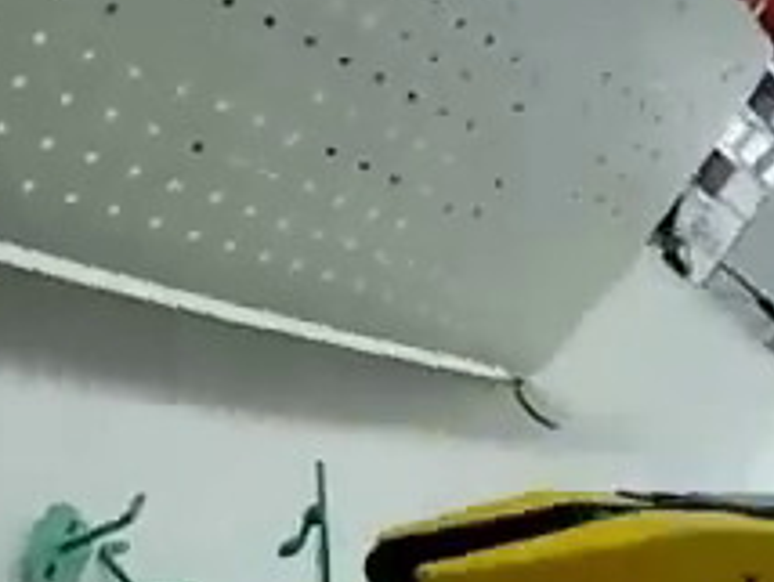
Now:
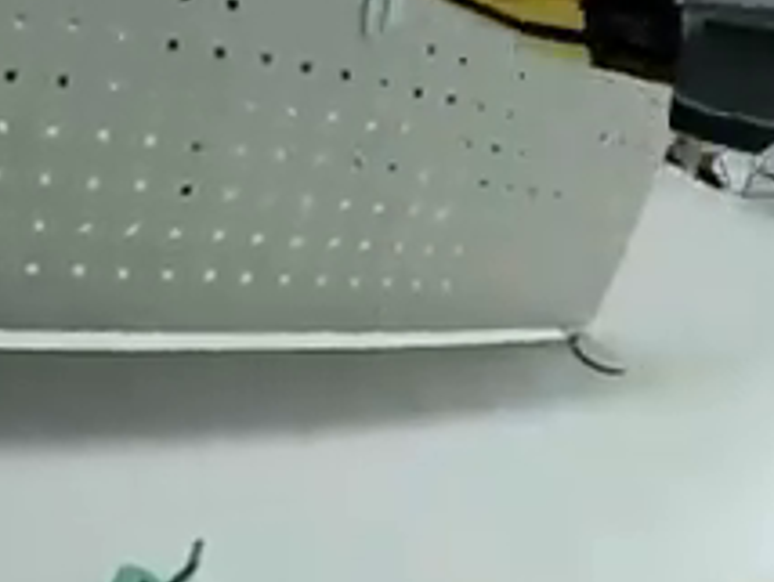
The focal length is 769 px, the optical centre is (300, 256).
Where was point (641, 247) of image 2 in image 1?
[601, 313]
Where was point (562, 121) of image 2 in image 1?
[567, 175]
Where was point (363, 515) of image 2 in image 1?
[291, 505]
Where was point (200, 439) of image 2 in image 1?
[151, 392]
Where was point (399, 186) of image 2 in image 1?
[399, 196]
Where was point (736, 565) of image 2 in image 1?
out of view
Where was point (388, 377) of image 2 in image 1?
[339, 377]
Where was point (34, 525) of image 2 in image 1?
out of view
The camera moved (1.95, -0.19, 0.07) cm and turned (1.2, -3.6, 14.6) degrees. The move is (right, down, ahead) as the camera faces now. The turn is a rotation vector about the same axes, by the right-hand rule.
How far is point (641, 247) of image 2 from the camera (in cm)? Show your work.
Match in image 1: (601, 313)
Lens distortion: too large to triangulate
Depth by eye ≈ 99.4 cm
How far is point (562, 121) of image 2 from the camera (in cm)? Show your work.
Match in image 1: (567, 175)
Lens distortion: too large to triangulate
Depth by eye ≈ 51.0 cm
